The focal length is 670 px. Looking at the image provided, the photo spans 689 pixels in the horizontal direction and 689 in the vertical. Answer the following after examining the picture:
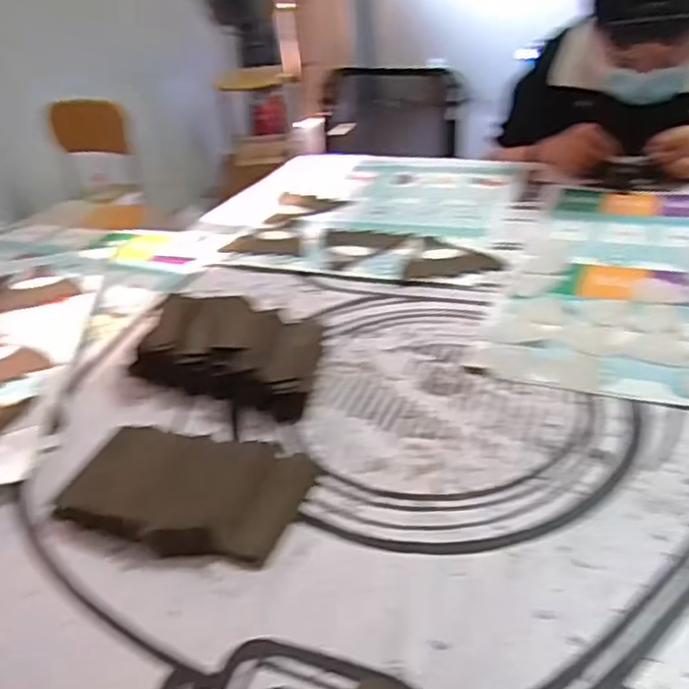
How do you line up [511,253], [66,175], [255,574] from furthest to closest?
1. [66,175]
2. [511,253]
3. [255,574]

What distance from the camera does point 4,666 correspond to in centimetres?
43.3

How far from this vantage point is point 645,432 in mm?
552

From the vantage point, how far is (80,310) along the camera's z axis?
2.706 ft

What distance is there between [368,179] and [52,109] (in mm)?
1263

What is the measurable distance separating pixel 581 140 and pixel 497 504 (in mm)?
711

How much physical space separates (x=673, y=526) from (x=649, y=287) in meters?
0.336

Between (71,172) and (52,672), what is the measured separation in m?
2.013

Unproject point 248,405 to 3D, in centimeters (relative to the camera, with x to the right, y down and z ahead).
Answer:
(-9.1, 5.7, 63.9)

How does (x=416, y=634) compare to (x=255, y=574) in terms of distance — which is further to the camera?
(x=255, y=574)

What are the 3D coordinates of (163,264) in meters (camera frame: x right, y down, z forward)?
(-0.249, -0.111, 0.928)

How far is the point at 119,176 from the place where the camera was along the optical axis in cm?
221.5

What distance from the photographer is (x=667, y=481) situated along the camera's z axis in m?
0.503

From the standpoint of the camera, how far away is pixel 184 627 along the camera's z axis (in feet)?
1.450

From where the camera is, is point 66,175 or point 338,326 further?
point 66,175

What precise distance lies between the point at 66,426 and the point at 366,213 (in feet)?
1.797

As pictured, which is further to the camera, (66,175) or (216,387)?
(66,175)

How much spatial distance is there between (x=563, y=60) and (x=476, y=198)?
322 mm

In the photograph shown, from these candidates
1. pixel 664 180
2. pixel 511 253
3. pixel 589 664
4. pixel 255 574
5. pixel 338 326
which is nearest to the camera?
pixel 589 664

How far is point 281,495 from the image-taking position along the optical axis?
20.59 inches

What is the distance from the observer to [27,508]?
0.555 meters

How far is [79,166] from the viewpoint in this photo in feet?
7.097

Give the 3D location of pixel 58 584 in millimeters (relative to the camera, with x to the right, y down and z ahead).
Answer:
(-206, 172, 484)
